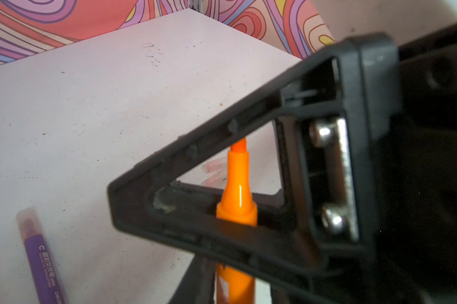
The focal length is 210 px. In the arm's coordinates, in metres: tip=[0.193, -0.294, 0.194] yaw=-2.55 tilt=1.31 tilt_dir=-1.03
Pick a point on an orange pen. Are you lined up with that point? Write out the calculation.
Orange pen: at (232, 203)
Where the gripper would land if lowered straight down: (241, 242)
Gap right in the picture ≈ -0.009 m
Gap up in the picture ≈ 0.000 m
Picture right, in the arm's axes = (cos(yaw), sin(yaw)) = (cos(-2.55), sin(-2.55)) = (-0.830, -0.558)
Picture up, in the arm's axes = (-sin(yaw), cos(yaw)) = (0.558, -0.830)
Move = gap right × picture right + gap up × picture up = -0.009 × (-0.830, -0.558) + 0.000 × (0.558, -0.830) = (0.007, 0.005) m
Goal = tip + move = (0.193, -0.294) + (0.007, 0.005) = (0.200, -0.289) m
Length of the move = √(0.007² + 0.005²) = 0.009 m
Lined up (within 0.02 m)? 0.009 < 0.02, so yes
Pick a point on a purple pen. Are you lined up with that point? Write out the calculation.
Purple pen: at (38, 253)
Where the gripper would land if lowered straight down: (241, 242)
Gap right in the picture ≈ -0.184 m
Gap up in the picture ≈ 0.042 m, after correcting for the viewing angle (in raw pixels, the point is below the landing spot)
Picture right, in the arm's axes = (cos(yaw), sin(yaw)) = (cos(-2.55), sin(-2.55)) = (-0.830, -0.558)
Picture up, in the arm's axes = (-sin(yaw), cos(yaw)) = (0.558, -0.830)
Move = gap right × picture right + gap up × picture up = -0.184 × (-0.830, -0.558) + 0.042 × (0.558, -0.830) = (0.176, 0.068) m
Goal = tip + move = (0.193, -0.294) + (0.176, 0.068) = (0.369, -0.226) m
Length of the move = √(0.176² + 0.068²) = 0.189 m
Lined up (within 0.02 m)? 0.189 ≥ 0.02, so no
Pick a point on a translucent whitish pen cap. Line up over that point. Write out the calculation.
Translucent whitish pen cap: at (29, 226)
Where the gripper would land if lowered straight down: (241, 242)
Gap right in the picture ≈ -0.207 m
Gap up in the picture ≈ 0.066 m
Picture right, in the arm's axes = (cos(yaw), sin(yaw)) = (cos(-2.55), sin(-2.55)) = (-0.830, -0.558)
Picture up, in the arm's axes = (-sin(yaw), cos(yaw)) = (0.558, -0.830)
Move = gap right × picture right + gap up × picture up = -0.207 × (-0.830, -0.558) + 0.066 × (0.558, -0.830) = (0.209, 0.061) m
Goal = tip + move = (0.193, -0.294) + (0.209, 0.061) = (0.402, -0.233) m
Length of the move = √(0.209² + 0.061²) = 0.218 m
Lined up before the move (within 0.02 m)? 0.218 ≥ 0.02, so no
